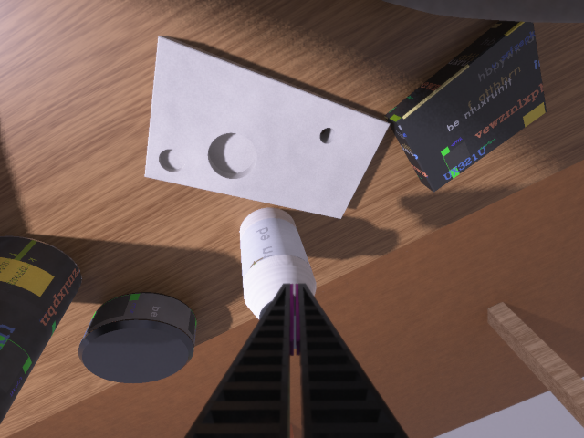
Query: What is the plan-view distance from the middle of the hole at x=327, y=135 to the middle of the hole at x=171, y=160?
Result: 9.3 centimeters
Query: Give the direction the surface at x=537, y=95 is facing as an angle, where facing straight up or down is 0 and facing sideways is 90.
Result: 0 degrees
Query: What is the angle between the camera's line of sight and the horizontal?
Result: 55 degrees
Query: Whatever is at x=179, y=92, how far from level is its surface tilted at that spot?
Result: 0 degrees
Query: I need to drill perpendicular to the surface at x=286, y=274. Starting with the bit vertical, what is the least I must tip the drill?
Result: 63 degrees
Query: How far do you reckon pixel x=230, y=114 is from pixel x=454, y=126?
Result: 14.6 centimeters
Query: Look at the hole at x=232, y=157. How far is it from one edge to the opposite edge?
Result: 2.9 centimeters
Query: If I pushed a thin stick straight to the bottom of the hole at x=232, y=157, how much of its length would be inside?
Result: 0.9 centimeters
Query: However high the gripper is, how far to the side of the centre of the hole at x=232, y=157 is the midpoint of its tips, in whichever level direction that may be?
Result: 3.5 centimeters
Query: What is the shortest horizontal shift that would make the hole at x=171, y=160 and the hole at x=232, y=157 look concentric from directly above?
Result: 3.4 centimeters
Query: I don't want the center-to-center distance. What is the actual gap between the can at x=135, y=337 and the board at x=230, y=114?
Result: 11.2 centimeters
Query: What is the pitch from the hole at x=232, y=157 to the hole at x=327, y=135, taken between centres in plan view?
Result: 5.9 centimeters
